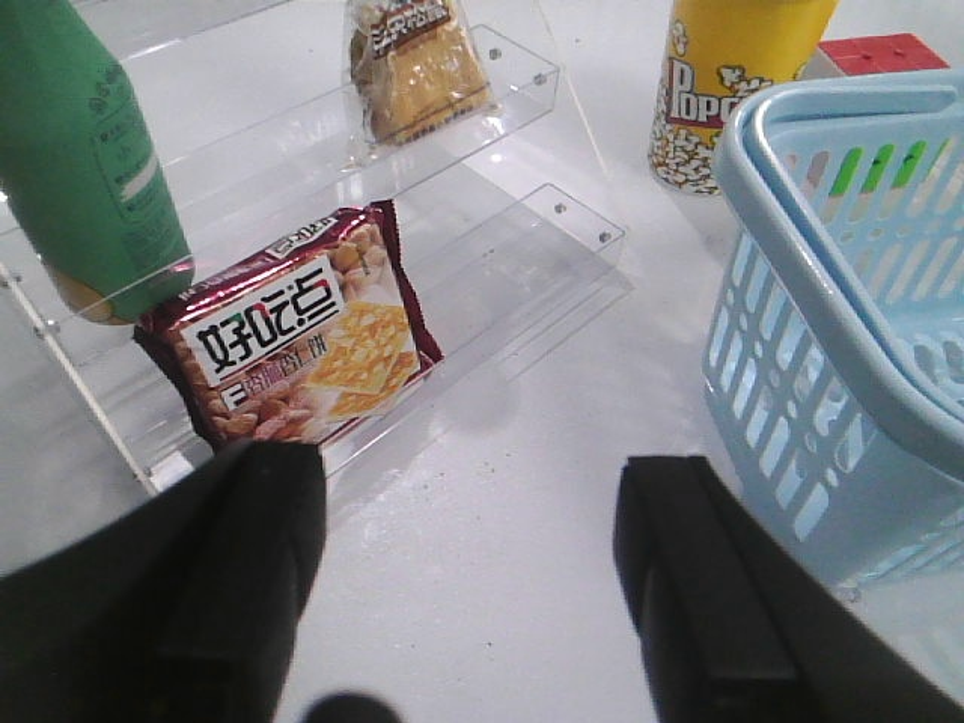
Suppose both were swapped for identical balls at the same spots. Which ball would appear larger, the green bottle at <82, 176> or the popcorn cup?
[A] the popcorn cup
[B] the green bottle
=> B
Suppose someone pokes the popcorn cup so it slides right in the picture; does it go toward the centre or away from the centre of the frame?
[A] toward the centre
[B] away from the centre
=> B
If a person described the green bottle at <82, 176> as being to the left of the cracker packet at <298, 342> here, did they get it right?
[A] yes
[B] no
=> A
If the arm drove the camera straight at either of the popcorn cup or the green bottle at <82, 176> at the same speed, which would leave more time to stop before impact?
[A] the green bottle
[B] the popcorn cup
=> B
Pulling the cracker packet at <298, 342> toward the side edge of the photo it's closest to: left or right?
[A] right
[B] left
=> B
Numbering them 1 and 2 from the right in this photo, which gets number 1, the popcorn cup or the green bottle at <82, 176>?
[A] the popcorn cup
[B] the green bottle
=> A
